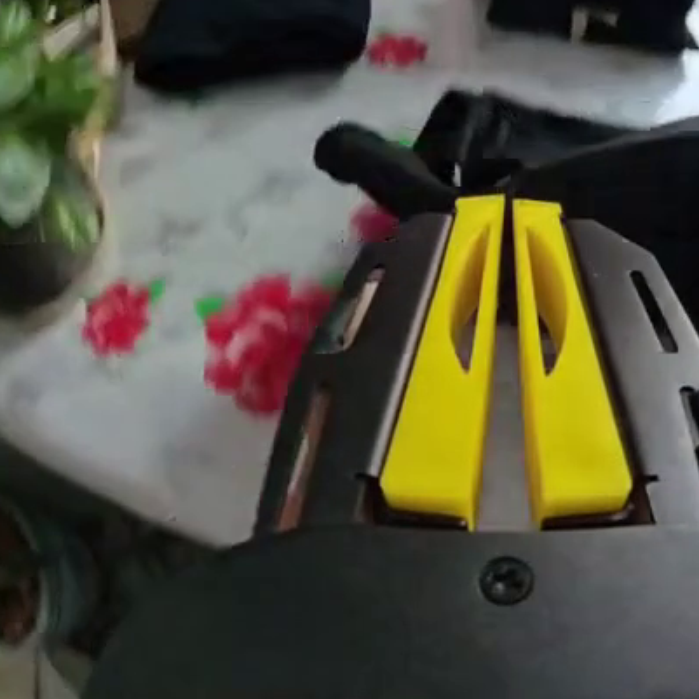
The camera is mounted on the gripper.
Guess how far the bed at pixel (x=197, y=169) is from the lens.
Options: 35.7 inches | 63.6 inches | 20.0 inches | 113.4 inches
20.0 inches
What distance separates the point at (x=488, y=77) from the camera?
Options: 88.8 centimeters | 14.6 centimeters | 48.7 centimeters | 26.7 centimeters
48.7 centimeters
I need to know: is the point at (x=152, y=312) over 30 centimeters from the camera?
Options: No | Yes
Yes
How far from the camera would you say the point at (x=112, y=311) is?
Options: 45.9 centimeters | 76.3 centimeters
45.9 centimeters
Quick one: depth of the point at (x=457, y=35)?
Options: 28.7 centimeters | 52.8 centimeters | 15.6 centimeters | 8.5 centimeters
52.8 centimeters
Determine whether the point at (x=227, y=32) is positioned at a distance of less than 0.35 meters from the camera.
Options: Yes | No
No
